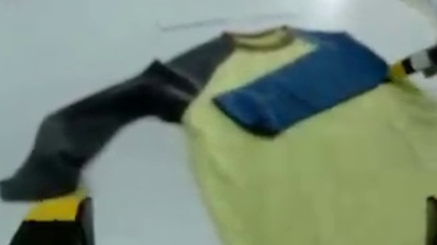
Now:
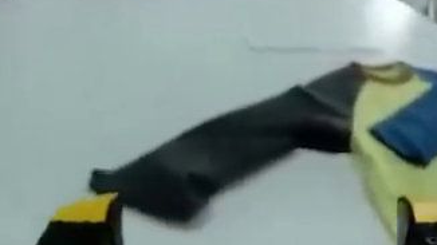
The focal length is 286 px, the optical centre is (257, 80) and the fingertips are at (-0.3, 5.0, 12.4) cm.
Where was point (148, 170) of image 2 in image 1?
[36, 165]
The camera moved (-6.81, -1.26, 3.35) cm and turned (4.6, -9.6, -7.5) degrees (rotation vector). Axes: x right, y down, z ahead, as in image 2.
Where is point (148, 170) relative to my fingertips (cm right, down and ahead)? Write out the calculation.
Same point in image 1: (36, 165)
Lens distortion: too large to triangulate
Depth by eye ≈ 24.1 cm
Right of the camera ≈ -10.1 cm
Down from the camera ≈ 8.3 cm
From the fingertips = (right, down, depth) - fingertips = (-10.1, 8.3, 24.1) - (-0.3, 5.0, 12.4) = (-9.8, 3.3, 11.7) cm
Between the fingers? no
